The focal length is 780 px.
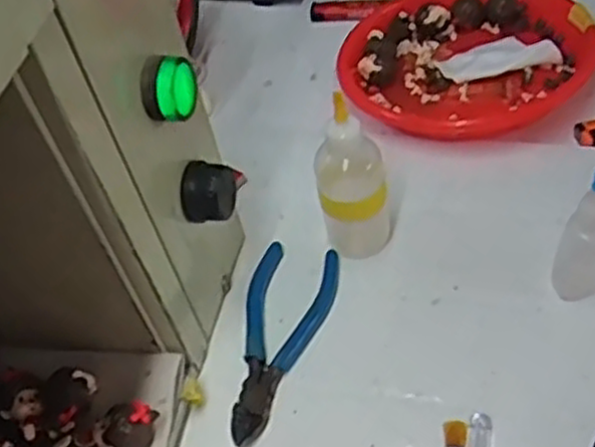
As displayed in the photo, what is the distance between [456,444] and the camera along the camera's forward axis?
1.191 feet

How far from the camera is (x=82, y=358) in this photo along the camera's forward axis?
1.324ft

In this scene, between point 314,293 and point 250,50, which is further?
point 250,50

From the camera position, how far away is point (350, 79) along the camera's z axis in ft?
1.79

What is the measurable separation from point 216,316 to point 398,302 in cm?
10.3

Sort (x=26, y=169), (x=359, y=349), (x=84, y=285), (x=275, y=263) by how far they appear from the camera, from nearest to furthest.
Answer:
1. (x=26, y=169)
2. (x=84, y=285)
3. (x=359, y=349)
4. (x=275, y=263)

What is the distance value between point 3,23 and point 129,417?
0.630ft

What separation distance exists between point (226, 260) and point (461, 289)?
0.14m

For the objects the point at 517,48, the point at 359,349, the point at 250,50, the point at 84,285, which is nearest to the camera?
the point at 84,285

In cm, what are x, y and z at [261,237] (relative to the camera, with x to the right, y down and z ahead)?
(-2.2, 0.9, 48.7)

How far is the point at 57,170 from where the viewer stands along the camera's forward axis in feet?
1.03

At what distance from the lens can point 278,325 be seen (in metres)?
0.44

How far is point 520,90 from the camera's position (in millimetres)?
523

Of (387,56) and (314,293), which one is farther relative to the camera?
(387,56)

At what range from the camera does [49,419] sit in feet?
1.25

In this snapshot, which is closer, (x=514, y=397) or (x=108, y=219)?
(x=108, y=219)

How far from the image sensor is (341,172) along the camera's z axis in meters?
0.42

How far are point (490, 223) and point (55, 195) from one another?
251 millimetres

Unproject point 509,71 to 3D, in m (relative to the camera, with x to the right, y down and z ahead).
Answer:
(0.147, -0.105, 0.534)

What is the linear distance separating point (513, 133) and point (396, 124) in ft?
0.25

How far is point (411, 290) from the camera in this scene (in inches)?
17.28

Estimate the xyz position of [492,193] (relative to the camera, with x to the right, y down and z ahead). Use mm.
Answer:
(120, -19, 471)

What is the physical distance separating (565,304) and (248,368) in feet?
0.58
